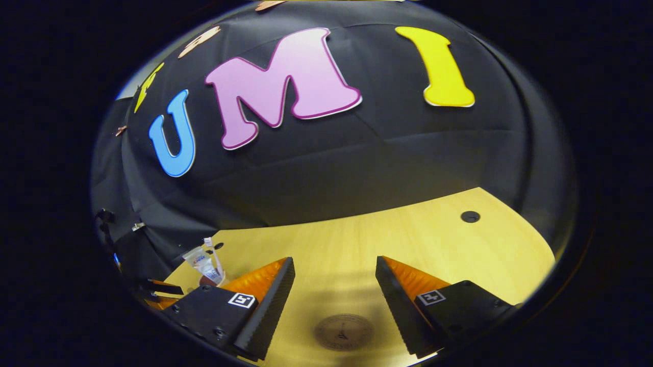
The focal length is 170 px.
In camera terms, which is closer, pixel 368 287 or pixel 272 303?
pixel 272 303

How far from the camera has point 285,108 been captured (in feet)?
1.02

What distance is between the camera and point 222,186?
0.43 metres

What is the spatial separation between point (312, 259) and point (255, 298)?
277mm

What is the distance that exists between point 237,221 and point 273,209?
182 mm

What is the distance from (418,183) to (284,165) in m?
0.34

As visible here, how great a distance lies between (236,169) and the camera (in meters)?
0.40

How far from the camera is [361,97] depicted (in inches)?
11.50

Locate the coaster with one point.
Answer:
[344,331]

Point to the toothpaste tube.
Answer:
[201, 265]

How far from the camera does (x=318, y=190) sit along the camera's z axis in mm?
419

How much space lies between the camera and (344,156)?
14.33 inches

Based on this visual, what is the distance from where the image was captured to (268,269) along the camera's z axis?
11.8cm

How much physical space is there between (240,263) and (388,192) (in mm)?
452

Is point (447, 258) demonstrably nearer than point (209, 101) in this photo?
Yes

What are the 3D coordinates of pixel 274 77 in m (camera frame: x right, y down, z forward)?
(-0.118, -0.280, 0.271)

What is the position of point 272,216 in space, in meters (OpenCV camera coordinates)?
(-0.172, 0.101, 0.486)

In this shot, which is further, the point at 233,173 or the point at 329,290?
the point at 233,173

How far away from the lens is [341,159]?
369mm
